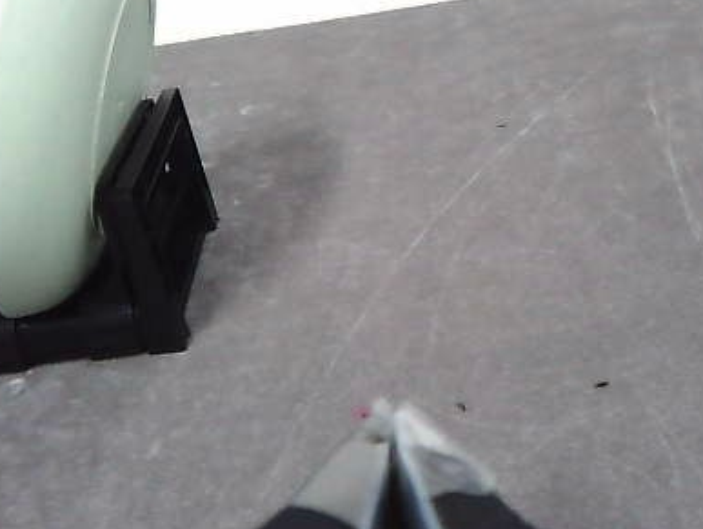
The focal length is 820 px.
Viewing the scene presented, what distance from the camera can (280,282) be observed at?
39.6cm

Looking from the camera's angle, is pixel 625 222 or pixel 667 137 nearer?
pixel 625 222

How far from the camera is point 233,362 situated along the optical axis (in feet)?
1.147

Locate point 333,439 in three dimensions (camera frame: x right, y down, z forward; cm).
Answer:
(-0.7, 6.4, 30.1)

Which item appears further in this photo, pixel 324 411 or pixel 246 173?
pixel 246 173

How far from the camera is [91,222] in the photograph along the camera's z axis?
0.329 m

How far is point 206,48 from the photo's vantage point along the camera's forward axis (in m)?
0.730

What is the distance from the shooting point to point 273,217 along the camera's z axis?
1.479ft

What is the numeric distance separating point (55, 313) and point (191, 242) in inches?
3.14

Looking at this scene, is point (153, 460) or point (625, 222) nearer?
point (153, 460)

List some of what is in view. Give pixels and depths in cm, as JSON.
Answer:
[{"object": "green plate", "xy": [62, 84], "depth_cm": 28.0}]

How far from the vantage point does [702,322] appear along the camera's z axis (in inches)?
12.59

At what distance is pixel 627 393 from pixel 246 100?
395 mm

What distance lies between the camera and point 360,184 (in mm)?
467

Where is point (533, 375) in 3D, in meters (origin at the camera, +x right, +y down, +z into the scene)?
(0.070, 0.043, 0.311)

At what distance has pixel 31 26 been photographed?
271mm

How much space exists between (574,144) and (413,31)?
26.2 cm

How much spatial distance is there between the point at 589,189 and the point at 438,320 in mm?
128
